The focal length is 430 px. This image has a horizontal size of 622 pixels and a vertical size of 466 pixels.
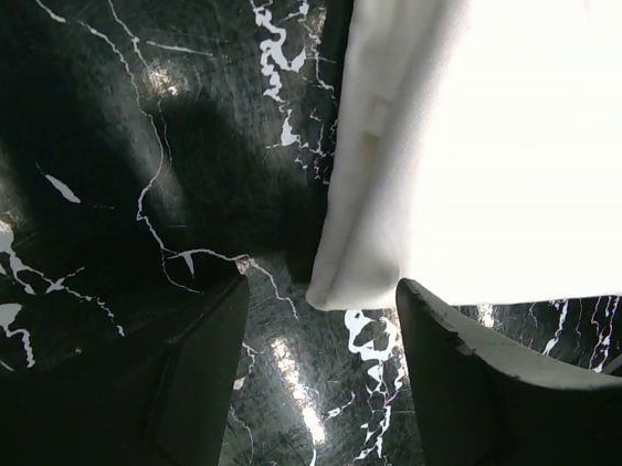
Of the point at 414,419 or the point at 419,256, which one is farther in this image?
the point at 414,419

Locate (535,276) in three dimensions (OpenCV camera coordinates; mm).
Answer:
(99, 19, 185)

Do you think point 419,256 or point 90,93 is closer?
point 90,93

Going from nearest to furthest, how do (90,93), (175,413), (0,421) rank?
(0,421) → (175,413) → (90,93)

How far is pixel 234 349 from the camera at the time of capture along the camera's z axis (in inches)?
5.41

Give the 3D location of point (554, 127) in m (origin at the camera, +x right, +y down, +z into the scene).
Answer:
(0.093, -0.041, 0.161)

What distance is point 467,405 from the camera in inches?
3.16

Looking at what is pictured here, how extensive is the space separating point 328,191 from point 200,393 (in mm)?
83

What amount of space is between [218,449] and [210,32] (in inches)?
4.60

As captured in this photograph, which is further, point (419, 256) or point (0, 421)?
point (419, 256)

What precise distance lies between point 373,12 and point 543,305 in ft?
0.687

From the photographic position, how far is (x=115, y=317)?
0.451ft

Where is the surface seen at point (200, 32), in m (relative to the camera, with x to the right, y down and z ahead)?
(-0.031, -0.056, 0.120)

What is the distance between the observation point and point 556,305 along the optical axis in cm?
26.6

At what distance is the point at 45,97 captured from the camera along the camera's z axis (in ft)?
0.359

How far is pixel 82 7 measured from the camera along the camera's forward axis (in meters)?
0.107

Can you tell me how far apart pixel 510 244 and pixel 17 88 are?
0.171m

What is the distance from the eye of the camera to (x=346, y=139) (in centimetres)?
14.7

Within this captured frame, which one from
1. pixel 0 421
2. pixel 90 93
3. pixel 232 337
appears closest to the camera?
pixel 0 421

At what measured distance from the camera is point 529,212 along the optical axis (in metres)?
0.172

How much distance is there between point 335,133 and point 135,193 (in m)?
0.068

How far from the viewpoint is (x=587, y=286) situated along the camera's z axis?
20.6 cm

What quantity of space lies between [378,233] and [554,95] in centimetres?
8.6
